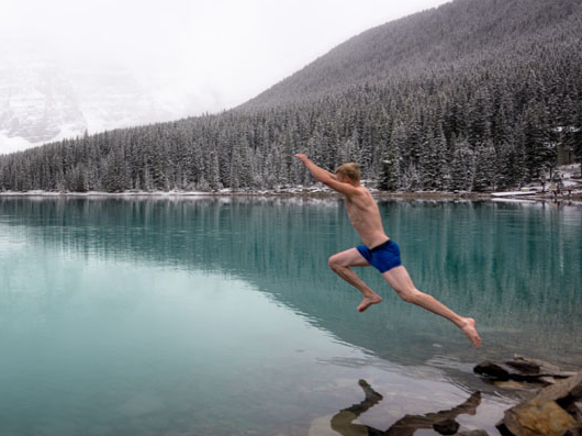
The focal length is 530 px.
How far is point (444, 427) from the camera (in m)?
7.258
